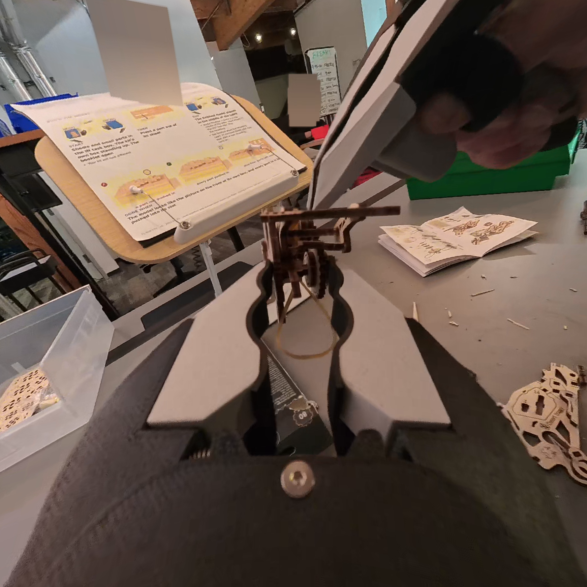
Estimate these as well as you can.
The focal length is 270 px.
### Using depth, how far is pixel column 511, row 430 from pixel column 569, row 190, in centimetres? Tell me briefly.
Roughly 63.1 cm.

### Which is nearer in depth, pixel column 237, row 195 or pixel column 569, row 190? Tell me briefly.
Pixel column 237, row 195, by the look of it.

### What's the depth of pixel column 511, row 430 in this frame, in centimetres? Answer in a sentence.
It's 6.0 cm away.

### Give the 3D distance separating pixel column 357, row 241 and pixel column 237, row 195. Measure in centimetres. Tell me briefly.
roughly 28.0 cm

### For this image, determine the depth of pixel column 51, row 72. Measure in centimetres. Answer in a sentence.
The depth is 318.4 cm.

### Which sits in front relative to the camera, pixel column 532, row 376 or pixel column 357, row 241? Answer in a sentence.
Pixel column 532, row 376 is in front.

